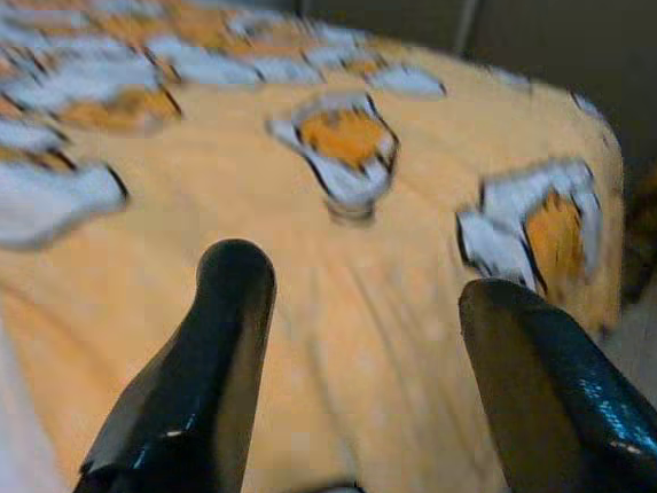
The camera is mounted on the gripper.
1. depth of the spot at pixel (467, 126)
56.4 centimetres from the camera.
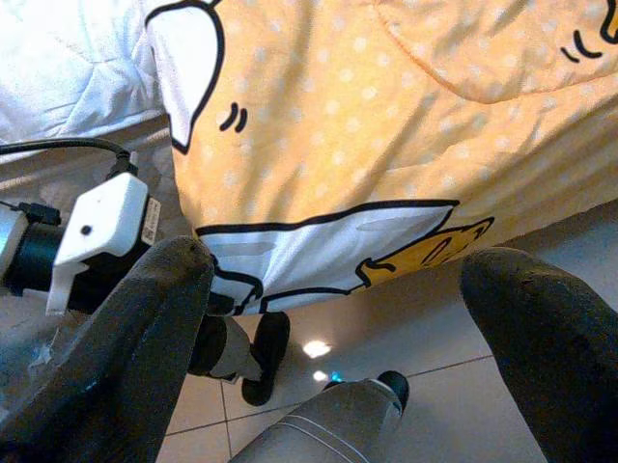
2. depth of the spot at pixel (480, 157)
30.1 centimetres from the camera.
